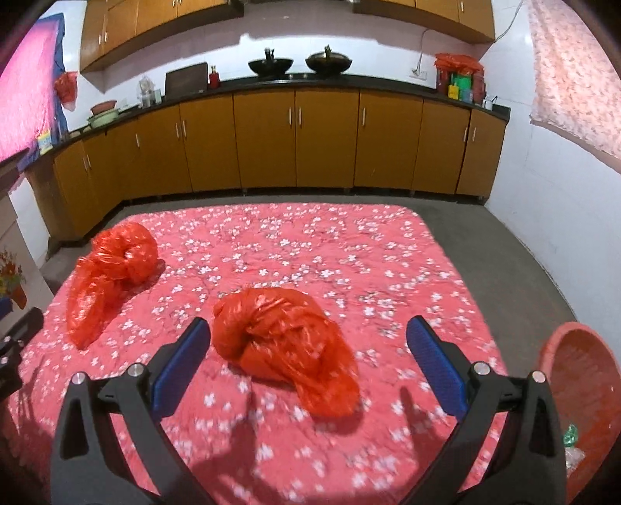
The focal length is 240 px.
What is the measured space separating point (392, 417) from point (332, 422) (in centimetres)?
4.1

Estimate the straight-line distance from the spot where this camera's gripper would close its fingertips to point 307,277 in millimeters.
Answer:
110

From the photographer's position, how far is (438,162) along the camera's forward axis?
4.485 ft

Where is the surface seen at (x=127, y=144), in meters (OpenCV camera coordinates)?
(-1.357, -0.810, 1.244)

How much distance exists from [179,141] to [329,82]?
102.3 cm

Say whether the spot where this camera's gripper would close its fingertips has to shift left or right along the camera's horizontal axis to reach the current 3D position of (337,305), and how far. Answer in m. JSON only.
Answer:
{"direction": "right", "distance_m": 0.024}

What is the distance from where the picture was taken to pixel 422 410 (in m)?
0.126

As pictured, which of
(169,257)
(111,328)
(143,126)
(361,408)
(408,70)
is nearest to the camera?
(361,408)

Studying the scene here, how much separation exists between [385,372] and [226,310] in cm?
12.1

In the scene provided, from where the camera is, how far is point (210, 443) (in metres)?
0.107

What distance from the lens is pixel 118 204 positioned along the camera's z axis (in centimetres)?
152.6

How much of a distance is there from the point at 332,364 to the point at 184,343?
0.075 m

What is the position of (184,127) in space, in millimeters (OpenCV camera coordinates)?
(-807, -816, 1235)

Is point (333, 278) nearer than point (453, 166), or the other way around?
point (333, 278)

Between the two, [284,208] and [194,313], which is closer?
[194,313]

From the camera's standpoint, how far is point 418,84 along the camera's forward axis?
1.460m

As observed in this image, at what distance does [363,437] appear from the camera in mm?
116

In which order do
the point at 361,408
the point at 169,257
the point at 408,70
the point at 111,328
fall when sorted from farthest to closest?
the point at 408,70
the point at 169,257
the point at 111,328
the point at 361,408

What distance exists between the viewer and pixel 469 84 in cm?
119.7

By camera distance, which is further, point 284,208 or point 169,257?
point 284,208

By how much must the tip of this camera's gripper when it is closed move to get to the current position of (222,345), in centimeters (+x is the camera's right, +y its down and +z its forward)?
(-5.8, 2.4, 1.2)

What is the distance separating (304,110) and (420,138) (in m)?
0.750

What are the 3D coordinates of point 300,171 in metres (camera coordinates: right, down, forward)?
(-0.055, -0.522, 1.463)

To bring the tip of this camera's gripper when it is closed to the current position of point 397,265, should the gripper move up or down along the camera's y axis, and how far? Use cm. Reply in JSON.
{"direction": "up", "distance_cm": 2.4}

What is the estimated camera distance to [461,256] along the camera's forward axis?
1.052m

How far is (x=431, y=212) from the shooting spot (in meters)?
1.405

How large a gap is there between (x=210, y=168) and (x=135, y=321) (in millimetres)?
1487
